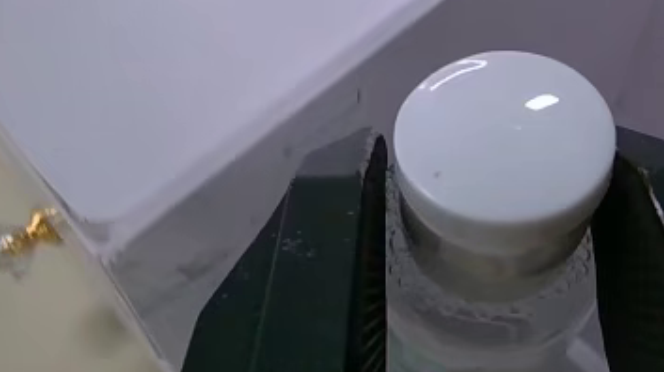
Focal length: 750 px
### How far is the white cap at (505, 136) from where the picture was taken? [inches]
3.3

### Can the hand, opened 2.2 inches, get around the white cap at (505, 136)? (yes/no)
Yes.

